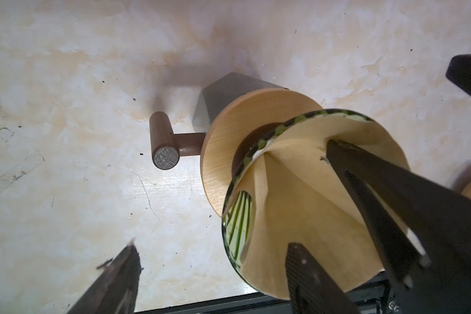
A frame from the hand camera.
With a gradient filter shading the upper part of the frame, which of the brown wooden handle near (170, 145) or the tan paper coffee filter near (289, 202) receives heavier shading?
[A] the tan paper coffee filter
[B] the brown wooden handle
=> [B]
A tray lid slides in from the camera's right side. Which is hidden first: the tan paper coffee filter near (289, 202) or the brown wooden handle near (170, 145)?
[A] the tan paper coffee filter
[B] the brown wooden handle
=> [A]
Which way would a fan aimed from the tan paper coffee filter near (289, 202) at the brown wooden handle near (170, 145) push the air, left or right as seen by the camera?
[A] left
[B] right
=> [A]
